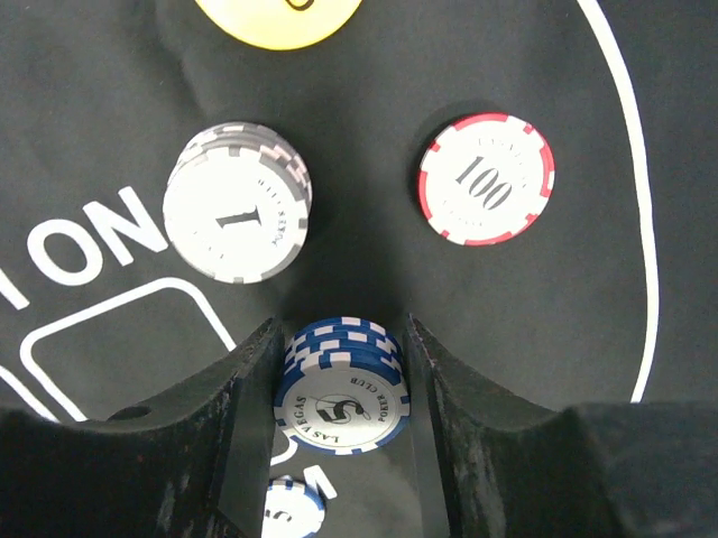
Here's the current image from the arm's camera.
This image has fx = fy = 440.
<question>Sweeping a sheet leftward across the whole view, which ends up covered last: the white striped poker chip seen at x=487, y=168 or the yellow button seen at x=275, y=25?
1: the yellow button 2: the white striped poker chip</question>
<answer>1: the yellow button</answer>
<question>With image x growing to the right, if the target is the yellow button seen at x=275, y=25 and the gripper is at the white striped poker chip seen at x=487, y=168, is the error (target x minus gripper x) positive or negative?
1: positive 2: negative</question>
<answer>2: negative</answer>
